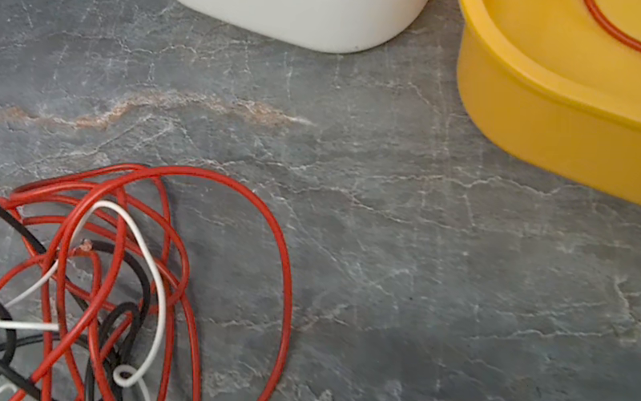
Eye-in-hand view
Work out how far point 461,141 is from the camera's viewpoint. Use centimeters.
25.4 cm

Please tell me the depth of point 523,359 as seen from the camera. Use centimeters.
22.2 cm

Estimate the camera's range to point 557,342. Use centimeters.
22.5 cm

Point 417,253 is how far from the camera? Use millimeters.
236 mm

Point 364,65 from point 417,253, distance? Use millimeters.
88 mm

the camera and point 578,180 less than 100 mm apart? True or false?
false

